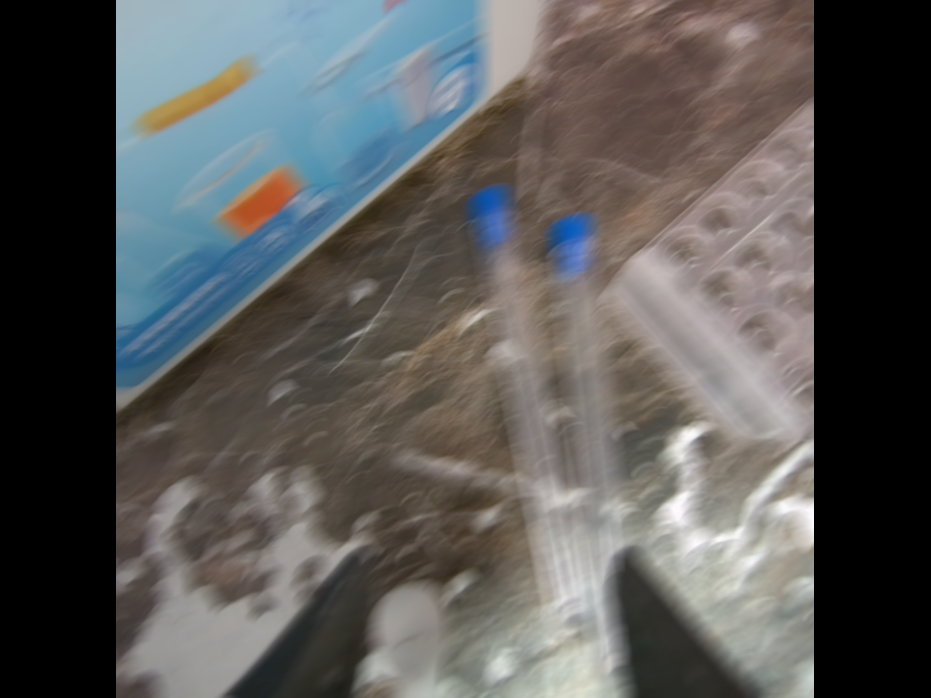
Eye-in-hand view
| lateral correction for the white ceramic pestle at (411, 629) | left |
